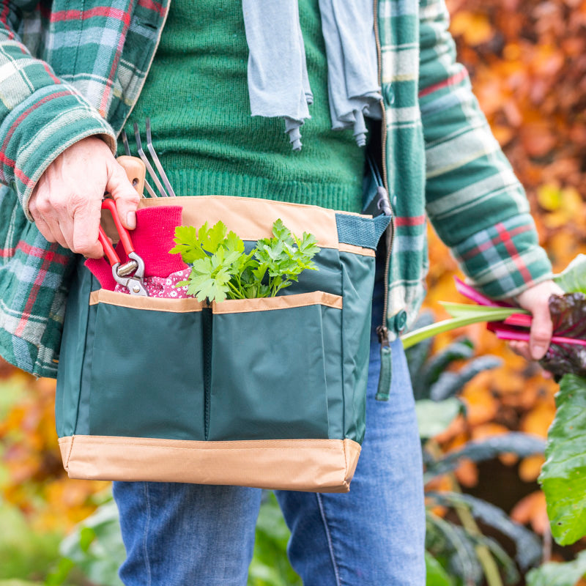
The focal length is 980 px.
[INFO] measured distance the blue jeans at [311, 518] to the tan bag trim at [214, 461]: 30.4 centimetres
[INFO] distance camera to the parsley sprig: 104.6 centimetres
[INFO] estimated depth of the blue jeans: 129.8 centimetres
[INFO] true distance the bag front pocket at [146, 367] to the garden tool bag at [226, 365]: 8.5 centimetres
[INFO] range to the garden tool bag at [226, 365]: 104.5 centimetres
